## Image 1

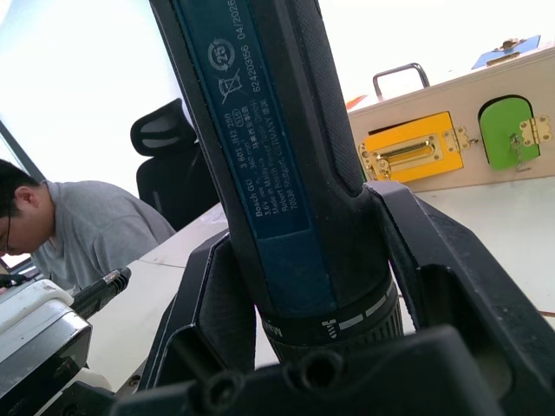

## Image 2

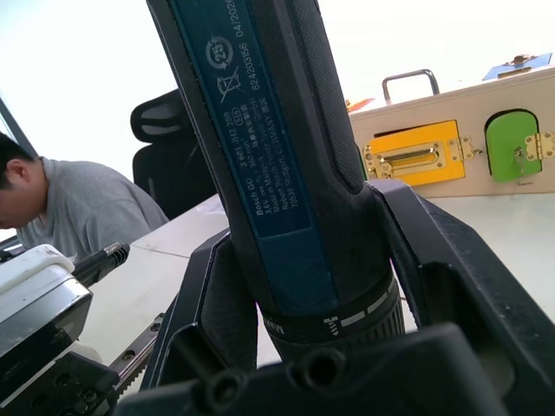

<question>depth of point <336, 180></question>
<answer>0.071 metres</answer>
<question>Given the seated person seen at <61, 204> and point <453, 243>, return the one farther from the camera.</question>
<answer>The seated person seen at <61, 204></answer>
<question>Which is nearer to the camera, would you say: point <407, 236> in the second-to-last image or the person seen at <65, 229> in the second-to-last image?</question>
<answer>Point <407, 236> in the second-to-last image</answer>
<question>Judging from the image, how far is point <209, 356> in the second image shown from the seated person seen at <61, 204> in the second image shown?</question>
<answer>1.011 metres</answer>
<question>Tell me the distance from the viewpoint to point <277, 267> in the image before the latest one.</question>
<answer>0.074 metres</answer>
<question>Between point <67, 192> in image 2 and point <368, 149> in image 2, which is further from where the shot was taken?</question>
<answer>Point <67, 192> in image 2</answer>
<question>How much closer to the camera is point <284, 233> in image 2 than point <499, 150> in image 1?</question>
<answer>0.275 metres</answer>
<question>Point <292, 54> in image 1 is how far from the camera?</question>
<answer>0.062 metres</answer>
